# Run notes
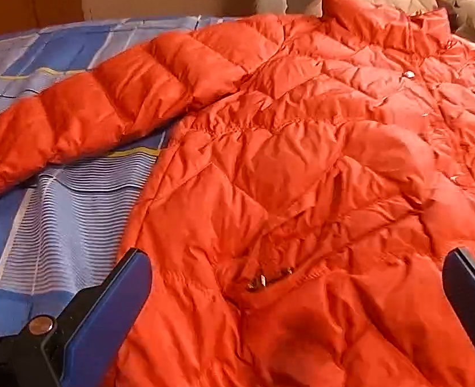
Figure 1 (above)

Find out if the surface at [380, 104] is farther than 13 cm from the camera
yep
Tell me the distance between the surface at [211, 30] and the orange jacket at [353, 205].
30.9 cm
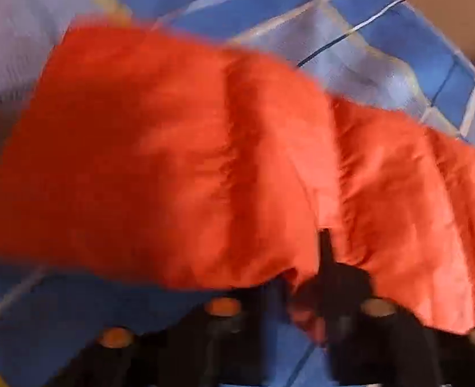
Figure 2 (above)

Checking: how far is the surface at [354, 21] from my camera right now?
25.5 cm
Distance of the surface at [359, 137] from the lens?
16.0 cm
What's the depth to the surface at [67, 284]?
11.3 cm
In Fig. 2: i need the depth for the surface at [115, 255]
10.1 cm
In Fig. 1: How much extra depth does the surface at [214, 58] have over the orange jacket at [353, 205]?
12.3 cm
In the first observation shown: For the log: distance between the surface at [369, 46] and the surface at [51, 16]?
134.7 cm
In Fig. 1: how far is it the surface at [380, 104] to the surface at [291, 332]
22.6 cm
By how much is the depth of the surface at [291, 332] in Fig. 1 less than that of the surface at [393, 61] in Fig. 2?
6.6 cm
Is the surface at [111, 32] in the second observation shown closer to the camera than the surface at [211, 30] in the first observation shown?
yep
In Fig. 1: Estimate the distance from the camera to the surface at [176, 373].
16.7 cm
